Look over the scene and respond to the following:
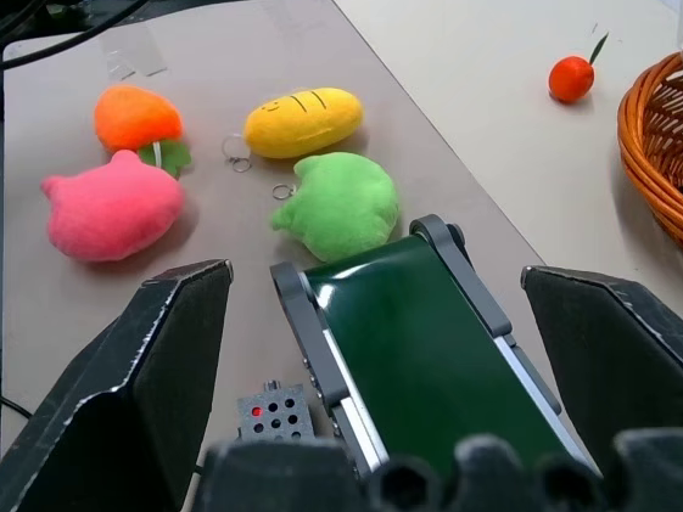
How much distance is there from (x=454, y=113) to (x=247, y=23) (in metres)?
0.29

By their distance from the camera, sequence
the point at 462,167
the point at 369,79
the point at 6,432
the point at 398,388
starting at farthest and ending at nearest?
the point at 369,79
the point at 462,167
the point at 6,432
the point at 398,388

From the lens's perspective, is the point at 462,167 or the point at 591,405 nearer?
the point at 591,405

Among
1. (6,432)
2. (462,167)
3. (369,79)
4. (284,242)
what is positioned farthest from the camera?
(369,79)

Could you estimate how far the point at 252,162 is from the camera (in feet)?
1.41

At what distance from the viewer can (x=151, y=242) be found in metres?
0.35

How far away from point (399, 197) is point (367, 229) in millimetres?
78

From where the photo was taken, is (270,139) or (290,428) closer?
(290,428)

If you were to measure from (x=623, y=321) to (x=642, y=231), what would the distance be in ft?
1.23

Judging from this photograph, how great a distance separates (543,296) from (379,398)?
0.16 meters

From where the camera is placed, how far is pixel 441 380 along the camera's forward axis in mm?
247

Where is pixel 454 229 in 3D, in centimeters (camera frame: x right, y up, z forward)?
(7.4, 1.8, 31.3)

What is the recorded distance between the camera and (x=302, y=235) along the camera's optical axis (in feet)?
1.12

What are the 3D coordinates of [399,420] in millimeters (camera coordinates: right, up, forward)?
(28, -79, 233)

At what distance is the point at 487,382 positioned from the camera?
0.25 m

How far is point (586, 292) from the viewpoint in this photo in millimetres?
78

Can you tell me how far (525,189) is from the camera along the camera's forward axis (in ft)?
1.37

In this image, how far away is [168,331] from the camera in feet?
0.22

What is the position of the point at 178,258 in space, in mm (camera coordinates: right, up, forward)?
(-123, -2, 363)

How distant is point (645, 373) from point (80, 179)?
370 mm

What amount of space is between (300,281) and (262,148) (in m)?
0.16

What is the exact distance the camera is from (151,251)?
1.204 ft

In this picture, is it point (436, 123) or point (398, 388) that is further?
point (436, 123)
